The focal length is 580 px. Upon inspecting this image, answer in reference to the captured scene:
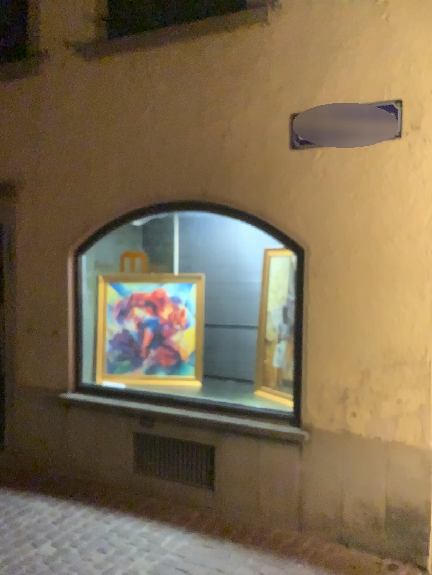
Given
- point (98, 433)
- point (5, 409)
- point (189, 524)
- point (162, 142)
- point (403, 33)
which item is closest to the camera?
point (403, 33)

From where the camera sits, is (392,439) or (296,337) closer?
(392,439)

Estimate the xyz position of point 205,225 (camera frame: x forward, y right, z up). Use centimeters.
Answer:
(501, -9, 53)

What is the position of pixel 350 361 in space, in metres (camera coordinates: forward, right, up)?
(3.42, 0.80, -0.44)

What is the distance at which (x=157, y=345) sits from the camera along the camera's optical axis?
477 centimetres

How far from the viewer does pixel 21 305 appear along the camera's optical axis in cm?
480

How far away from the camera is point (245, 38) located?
3751mm

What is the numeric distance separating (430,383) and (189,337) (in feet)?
6.87

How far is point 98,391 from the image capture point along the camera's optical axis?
4.48m

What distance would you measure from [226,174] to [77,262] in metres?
1.46

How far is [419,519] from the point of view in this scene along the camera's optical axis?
320 cm

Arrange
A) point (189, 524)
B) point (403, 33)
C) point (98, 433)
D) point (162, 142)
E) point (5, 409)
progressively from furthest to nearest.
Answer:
point (5, 409)
point (98, 433)
point (162, 142)
point (189, 524)
point (403, 33)

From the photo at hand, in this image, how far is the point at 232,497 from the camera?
12.5 ft

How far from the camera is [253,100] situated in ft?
12.2

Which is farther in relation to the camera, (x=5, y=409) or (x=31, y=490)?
(x=5, y=409)

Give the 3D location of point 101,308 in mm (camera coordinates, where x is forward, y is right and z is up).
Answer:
(4801, -951, -175)

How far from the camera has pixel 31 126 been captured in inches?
183

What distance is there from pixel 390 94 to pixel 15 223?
3.09 metres

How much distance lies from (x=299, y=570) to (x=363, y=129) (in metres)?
2.50

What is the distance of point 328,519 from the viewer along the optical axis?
3.49 metres

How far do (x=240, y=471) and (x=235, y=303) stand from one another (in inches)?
60.4

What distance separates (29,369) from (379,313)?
2912 millimetres

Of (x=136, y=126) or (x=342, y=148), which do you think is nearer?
(x=342, y=148)
